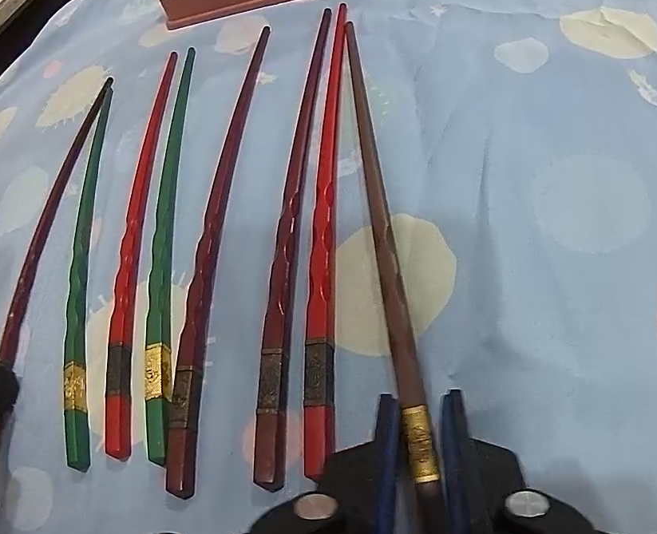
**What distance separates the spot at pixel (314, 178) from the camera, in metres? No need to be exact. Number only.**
0.18

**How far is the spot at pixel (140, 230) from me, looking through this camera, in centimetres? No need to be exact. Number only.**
20

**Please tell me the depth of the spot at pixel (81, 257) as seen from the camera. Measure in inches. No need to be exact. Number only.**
8

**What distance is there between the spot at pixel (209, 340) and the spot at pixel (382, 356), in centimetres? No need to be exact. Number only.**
6

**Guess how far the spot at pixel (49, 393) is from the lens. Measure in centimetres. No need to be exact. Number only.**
17

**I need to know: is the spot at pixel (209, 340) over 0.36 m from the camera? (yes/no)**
no

